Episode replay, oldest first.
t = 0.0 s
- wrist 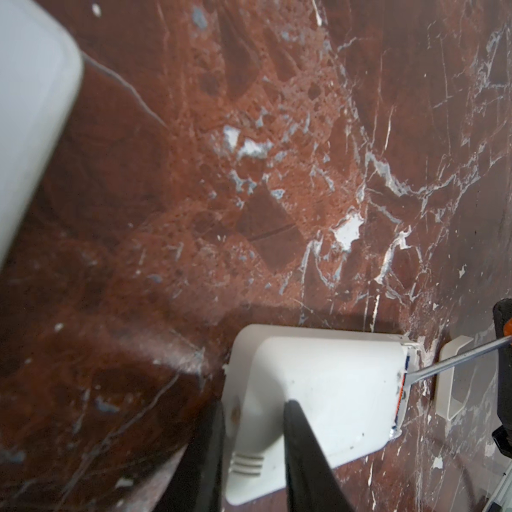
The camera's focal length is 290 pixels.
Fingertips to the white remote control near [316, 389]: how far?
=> 0.026 m.
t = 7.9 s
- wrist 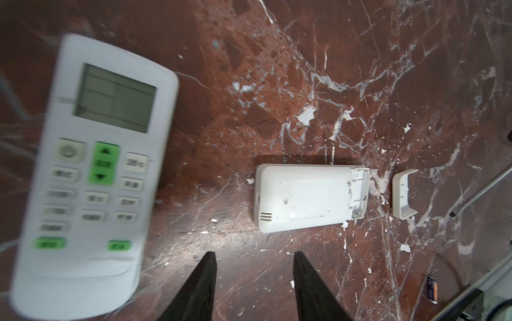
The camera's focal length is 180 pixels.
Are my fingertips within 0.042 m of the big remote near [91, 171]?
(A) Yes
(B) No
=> (B) No
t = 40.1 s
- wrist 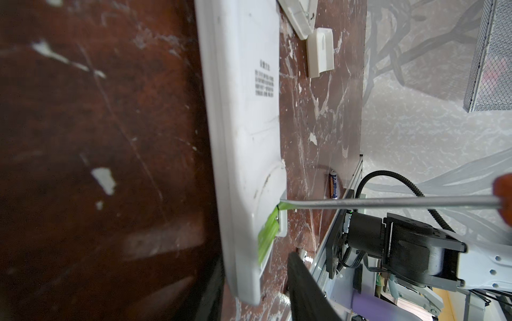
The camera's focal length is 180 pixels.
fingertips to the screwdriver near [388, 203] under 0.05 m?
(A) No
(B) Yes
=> (A) No
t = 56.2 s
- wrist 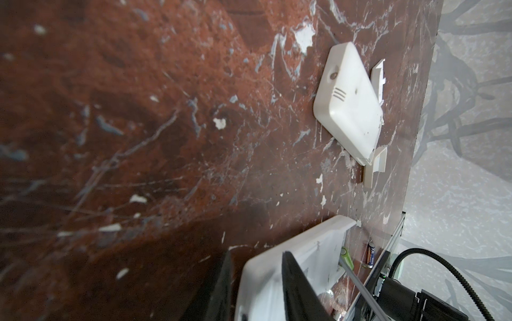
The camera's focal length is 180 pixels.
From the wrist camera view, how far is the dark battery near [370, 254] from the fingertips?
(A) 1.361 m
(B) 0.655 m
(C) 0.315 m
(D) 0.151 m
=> (C) 0.315 m
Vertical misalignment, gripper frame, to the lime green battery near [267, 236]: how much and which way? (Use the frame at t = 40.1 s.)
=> 0.013 m up.
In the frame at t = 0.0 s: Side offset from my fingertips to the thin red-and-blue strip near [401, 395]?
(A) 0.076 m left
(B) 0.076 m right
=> (B) 0.076 m right
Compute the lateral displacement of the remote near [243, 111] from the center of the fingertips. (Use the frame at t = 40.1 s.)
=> 0.004 m left.
